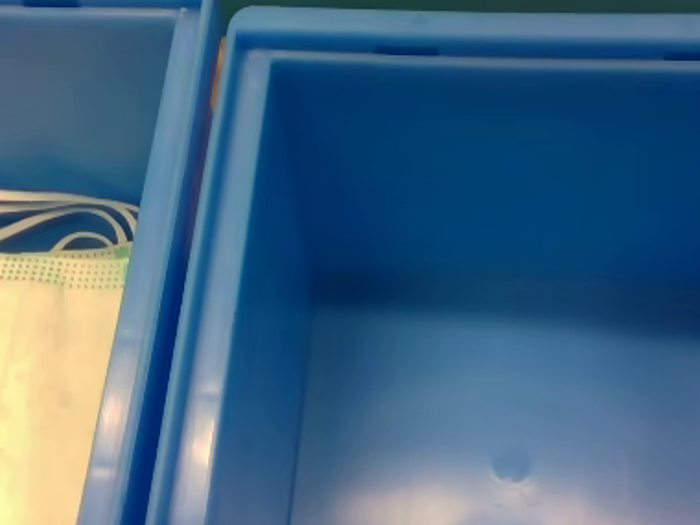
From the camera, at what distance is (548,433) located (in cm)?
34.4

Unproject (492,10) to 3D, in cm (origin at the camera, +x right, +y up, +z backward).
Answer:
(6.0, 10.7, -48.2)

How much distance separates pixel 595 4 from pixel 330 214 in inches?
8.00

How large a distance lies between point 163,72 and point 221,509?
12.1 cm

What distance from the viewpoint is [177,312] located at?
0.24 meters

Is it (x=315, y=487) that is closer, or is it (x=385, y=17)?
(x=385, y=17)

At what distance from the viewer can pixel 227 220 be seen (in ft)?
0.82

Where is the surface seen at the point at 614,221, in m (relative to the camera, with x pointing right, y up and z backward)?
(0.074, 0.012, -0.327)

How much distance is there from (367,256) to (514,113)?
93 millimetres

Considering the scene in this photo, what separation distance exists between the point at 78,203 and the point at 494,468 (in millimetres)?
157

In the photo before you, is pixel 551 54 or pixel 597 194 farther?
pixel 597 194

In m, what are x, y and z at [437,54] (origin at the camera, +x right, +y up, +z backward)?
(0.020, 0.048, -0.265)

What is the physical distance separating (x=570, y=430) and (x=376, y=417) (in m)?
0.06

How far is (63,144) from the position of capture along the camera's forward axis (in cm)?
33.6

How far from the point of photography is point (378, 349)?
36.0 cm

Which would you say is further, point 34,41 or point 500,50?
point 34,41

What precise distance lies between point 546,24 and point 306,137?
0.07m

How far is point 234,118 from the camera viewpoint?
263mm

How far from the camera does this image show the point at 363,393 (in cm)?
35.2

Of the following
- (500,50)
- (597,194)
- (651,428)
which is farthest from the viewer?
(651,428)

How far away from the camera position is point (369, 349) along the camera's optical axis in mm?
360

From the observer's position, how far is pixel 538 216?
1.075ft

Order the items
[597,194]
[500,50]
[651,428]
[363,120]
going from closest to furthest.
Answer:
[500,50] → [363,120] → [597,194] → [651,428]
